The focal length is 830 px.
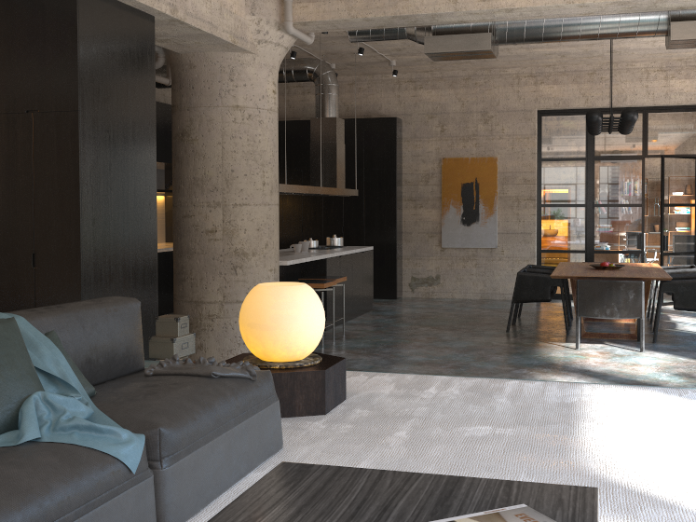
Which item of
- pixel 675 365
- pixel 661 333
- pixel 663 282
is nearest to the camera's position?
pixel 675 365

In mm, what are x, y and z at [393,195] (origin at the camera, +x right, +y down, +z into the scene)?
(757, -1088, 13631)

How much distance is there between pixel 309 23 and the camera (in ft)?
26.3

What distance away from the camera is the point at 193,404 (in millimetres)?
2999

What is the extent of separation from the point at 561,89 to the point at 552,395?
9.46m

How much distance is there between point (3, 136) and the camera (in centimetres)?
575

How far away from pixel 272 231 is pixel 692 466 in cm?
561

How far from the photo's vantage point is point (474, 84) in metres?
13.5

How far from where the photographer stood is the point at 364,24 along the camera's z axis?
806 centimetres

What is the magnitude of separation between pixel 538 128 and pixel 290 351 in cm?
1013

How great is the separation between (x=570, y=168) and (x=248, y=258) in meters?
7.14

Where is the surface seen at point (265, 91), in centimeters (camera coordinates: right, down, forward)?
(-82, -168, 820)

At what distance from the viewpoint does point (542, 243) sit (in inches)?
536

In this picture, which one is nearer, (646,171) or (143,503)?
(143,503)

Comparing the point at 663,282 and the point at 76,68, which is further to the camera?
the point at 663,282

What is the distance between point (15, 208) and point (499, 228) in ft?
30.1

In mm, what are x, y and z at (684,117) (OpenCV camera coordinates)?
(5314, -2258, 12831)

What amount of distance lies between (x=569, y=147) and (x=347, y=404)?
996 cm

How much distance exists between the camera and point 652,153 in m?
13.0

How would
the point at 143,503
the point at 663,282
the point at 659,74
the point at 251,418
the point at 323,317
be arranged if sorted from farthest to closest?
the point at 659,74 > the point at 663,282 > the point at 323,317 > the point at 251,418 > the point at 143,503

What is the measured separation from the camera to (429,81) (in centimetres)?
1374

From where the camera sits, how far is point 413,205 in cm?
1396

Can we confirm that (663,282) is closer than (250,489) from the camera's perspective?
No
